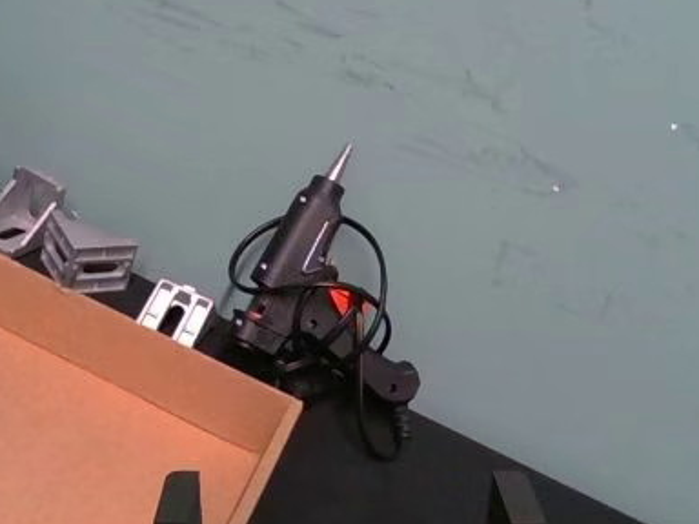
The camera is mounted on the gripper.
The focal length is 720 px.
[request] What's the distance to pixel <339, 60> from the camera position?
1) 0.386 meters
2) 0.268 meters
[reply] 1
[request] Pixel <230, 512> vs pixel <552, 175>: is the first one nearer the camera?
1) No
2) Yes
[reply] 2
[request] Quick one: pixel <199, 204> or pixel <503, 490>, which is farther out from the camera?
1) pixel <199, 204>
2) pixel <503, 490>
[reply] 1
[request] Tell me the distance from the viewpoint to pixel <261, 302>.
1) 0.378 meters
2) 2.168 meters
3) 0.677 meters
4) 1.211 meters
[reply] 1
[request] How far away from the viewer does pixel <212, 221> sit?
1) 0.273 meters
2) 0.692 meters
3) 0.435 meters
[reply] 3
